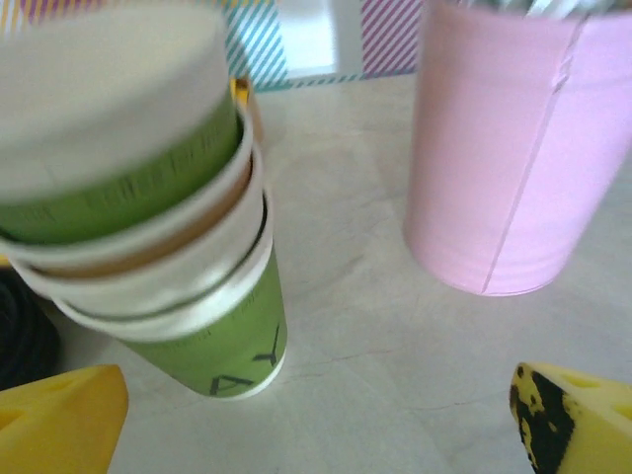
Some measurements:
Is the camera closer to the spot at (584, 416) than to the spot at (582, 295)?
yep
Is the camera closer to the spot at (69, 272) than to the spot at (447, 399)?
yep
